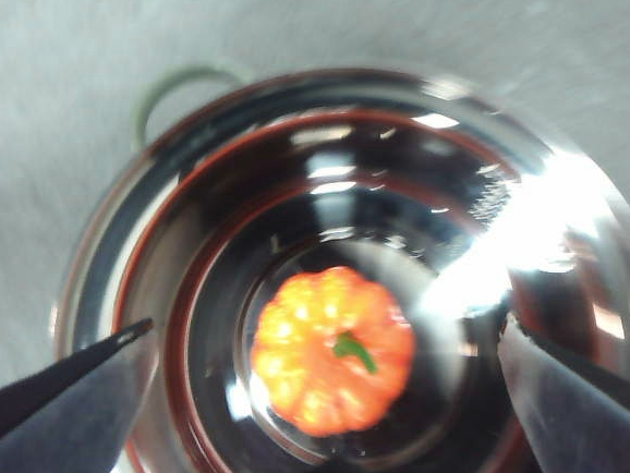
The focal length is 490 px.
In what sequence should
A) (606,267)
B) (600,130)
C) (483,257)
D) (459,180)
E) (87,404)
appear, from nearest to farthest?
(87,404) → (606,267) → (459,180) → (483,257) → (600,130)

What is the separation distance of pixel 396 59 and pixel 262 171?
0.197 metres

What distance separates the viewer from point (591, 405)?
0.077 meters

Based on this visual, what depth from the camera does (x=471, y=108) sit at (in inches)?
8.43

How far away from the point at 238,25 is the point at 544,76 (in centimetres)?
24.3

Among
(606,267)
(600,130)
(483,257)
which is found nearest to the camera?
(606,267)

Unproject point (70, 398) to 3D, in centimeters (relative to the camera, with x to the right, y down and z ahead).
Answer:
(-3.8, 2.5, 7.7)

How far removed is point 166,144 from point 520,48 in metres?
0.295

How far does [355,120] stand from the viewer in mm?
222

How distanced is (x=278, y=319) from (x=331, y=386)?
0.037 metres

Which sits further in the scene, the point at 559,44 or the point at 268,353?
the point at 559,44

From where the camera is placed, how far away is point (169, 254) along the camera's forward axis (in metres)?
0.228

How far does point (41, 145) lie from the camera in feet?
1.237

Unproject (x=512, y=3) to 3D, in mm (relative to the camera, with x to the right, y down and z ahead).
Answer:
(158, -186, 391)

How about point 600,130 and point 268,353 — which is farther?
point 600,130

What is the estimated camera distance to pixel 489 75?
0.371 m

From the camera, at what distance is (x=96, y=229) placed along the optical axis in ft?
0.676

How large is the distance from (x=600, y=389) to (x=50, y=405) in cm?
8.2

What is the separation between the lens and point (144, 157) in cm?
21.5

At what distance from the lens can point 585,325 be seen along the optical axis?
20.9cm

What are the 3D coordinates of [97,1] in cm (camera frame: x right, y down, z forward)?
(-18.1, -19.6, 41.7)

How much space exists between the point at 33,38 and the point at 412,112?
1.143 feet
